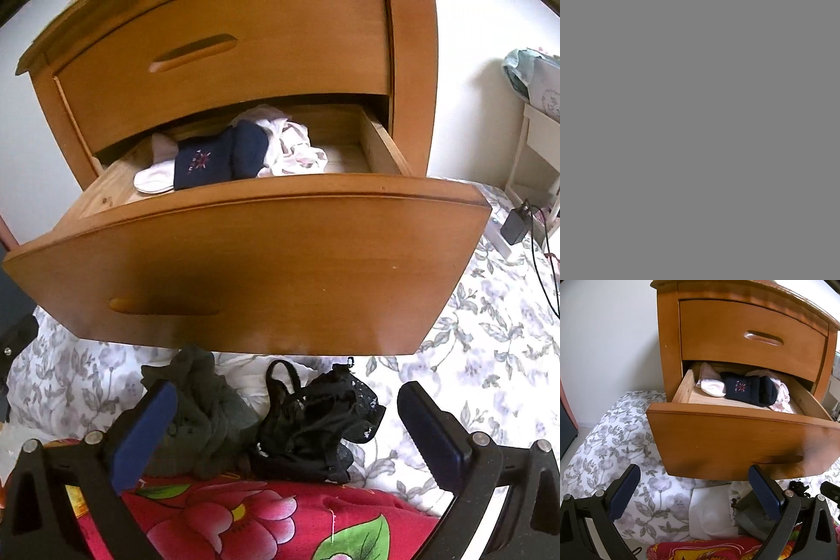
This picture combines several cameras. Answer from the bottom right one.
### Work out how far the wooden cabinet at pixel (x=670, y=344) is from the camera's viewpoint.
Roughly 25.5 centimetres

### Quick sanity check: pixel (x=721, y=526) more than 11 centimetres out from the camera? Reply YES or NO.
YES

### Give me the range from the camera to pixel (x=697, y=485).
Roughly 32.7 centimetres

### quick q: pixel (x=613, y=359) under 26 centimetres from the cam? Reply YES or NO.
NO

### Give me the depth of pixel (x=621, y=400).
Roughly 66.5 centimetres

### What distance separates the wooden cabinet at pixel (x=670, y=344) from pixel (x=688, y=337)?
Roughly 4.2 centimetres

